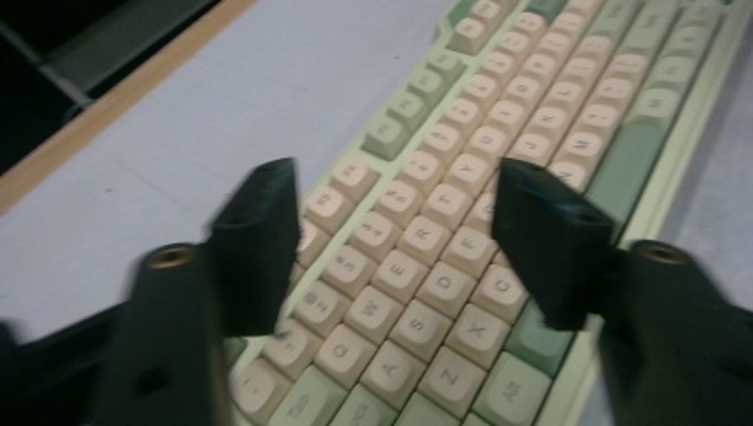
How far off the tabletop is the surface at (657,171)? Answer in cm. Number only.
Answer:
2.2
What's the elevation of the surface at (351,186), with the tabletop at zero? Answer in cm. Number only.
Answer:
3.7
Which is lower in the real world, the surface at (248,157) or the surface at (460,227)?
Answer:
surface at (248,157)
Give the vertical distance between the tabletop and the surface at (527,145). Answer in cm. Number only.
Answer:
3.0
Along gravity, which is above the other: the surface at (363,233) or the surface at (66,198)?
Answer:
surface at (363,233)
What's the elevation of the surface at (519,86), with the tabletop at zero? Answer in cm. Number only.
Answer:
3.2
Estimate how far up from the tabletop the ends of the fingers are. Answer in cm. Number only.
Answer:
8.4
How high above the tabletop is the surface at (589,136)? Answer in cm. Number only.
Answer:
3.0
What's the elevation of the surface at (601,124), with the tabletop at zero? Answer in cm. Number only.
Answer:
3.0
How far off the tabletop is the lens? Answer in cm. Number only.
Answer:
16.9
